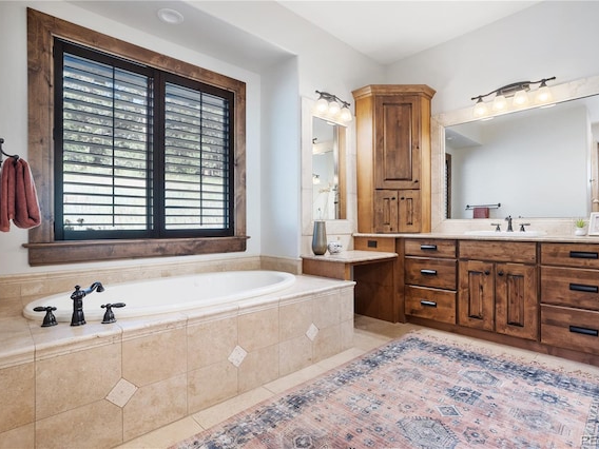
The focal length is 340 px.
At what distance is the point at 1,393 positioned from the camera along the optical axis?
51.5 inches

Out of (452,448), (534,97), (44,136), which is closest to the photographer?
(452,448)

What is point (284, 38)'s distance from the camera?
3.02m

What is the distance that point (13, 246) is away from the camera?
223 centimetres

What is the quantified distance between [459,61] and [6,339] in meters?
4.14

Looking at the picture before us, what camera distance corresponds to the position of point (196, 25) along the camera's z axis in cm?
265

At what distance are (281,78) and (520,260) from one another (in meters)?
2.65

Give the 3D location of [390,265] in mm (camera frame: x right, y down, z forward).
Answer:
(915, 406, 3331)

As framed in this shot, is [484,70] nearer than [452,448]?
No

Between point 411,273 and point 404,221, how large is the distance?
0.57m

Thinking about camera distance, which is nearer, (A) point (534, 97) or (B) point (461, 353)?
(B) point (461, 353)

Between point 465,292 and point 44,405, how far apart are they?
9.36 ft

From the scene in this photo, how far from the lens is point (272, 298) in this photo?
215 cm

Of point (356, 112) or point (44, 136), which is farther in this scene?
point (356, 112)

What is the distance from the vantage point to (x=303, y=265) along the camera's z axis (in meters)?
3.13

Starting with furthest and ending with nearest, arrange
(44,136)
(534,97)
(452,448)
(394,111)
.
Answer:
(394,111), (534,97), (44,136), (452,448)

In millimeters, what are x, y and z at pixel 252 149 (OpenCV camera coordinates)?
(-477, -773, 3471)

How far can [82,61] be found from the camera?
8.19 feet

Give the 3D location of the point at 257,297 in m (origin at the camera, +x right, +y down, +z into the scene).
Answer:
(-0.26, 0.47, 2.14)

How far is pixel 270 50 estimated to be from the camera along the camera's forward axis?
9.91 feet

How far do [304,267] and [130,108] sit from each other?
1949 millimetres

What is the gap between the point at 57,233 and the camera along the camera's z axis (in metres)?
2.39

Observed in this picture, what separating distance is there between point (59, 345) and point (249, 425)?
3.01 feet
